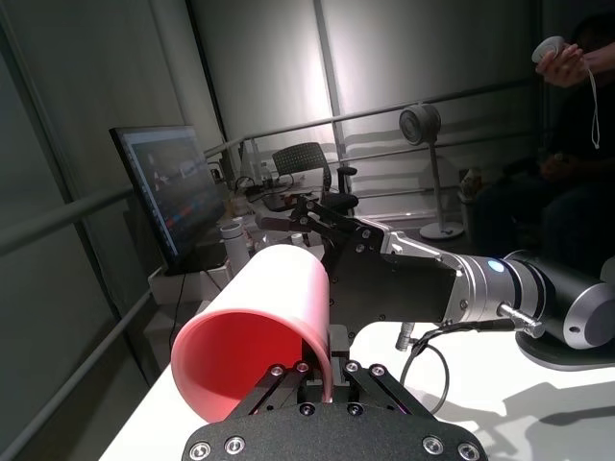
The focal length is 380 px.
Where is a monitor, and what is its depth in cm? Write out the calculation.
Position in the image: (167, 168)
Opposite edges: (150, 128), (198, 238)
Size in the image = sqrt((198 - 150)**2 + (238 - 128)**2) = 120 px
True size ~ 34.7 cm
Depth = focal length * true size / size in the image = 380 * 34.7 / 120 = 109.9 cm
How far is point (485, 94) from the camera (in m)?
2.769
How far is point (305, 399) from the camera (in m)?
0.129
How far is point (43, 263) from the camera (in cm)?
104.8
